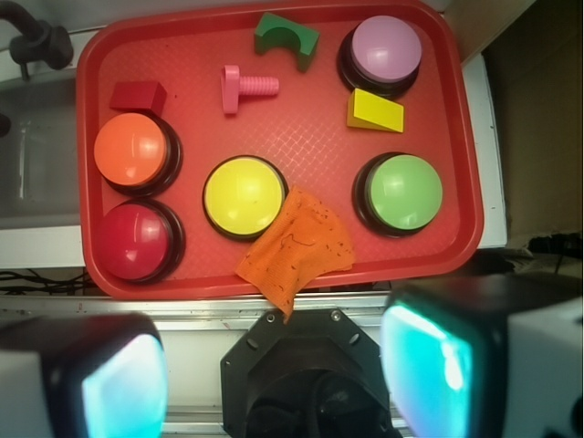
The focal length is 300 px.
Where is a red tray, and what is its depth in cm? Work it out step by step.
Location: (201, 268)
Opposite edges: (79, 165), (470, 128)
Apparent size = √((470 - 79)² + (165 - 128)²) = 393 px
Actual size ≈ 39.6 cm
Distance = focal length × actual size / apparent size = 300 × 39.6 / 393 = 30.2 cm
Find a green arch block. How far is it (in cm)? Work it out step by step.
Location: (286, 38)
Opposite edges: (257, 28), (314, 53)
Apparent size = √((314 - 257)² + (53 - 28)²) = 62 px
Actual size ≈ 6.1 cm
Distance = focal length × actual size / apparent size = 300 × 6.1 / 62 = 29.5 cm
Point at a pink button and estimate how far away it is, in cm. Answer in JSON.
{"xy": [383, 50], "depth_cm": 28.1}
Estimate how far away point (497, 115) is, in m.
0.320
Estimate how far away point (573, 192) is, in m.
0.245
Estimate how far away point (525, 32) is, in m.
0.275
